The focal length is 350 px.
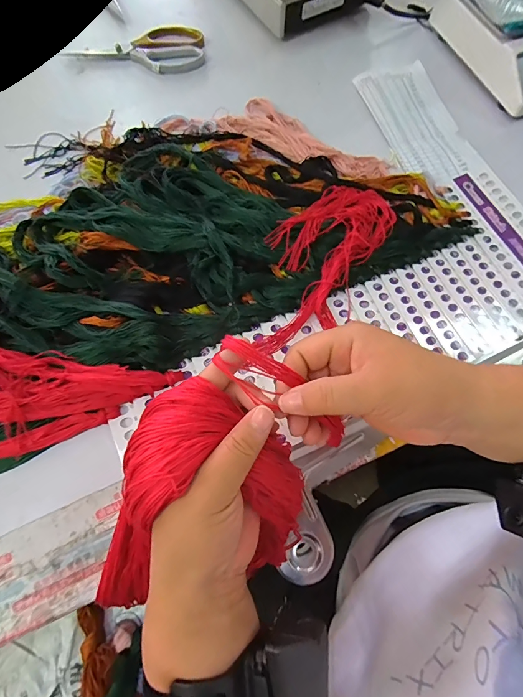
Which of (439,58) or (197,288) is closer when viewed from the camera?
(197,288)

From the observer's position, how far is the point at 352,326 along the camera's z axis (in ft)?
0.741

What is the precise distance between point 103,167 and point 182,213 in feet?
0.404

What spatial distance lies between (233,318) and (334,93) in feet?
1.720

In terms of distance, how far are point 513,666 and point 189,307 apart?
35.7cm

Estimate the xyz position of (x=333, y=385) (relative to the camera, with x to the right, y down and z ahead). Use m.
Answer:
(0.040, 0.021, 0.199)

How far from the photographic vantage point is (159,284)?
38.0 cm

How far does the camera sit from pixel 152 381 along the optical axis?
1.161 feet

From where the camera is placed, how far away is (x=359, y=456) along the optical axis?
345mm

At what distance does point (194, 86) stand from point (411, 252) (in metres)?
0.430

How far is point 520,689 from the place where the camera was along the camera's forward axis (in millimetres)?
160

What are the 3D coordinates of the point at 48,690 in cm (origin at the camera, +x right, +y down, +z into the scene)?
(-45.8, 73.5, 76.1)

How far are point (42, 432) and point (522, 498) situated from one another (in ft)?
1.287

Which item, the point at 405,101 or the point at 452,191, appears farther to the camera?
the point at 405,101

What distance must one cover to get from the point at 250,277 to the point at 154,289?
0.104m

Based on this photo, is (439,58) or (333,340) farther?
(439,58)

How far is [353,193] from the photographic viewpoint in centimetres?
41.8

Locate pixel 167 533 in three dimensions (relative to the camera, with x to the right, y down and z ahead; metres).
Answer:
(-0.051, 0.101, 0.192)

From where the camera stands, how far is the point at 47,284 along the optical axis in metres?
0.383

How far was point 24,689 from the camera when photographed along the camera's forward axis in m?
0.764

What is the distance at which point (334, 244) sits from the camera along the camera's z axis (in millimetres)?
408

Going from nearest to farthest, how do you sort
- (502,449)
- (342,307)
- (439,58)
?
1. (502,449)
2. (342,307)
3. (439,58)

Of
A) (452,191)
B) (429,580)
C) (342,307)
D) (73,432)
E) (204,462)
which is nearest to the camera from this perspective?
(204,462)
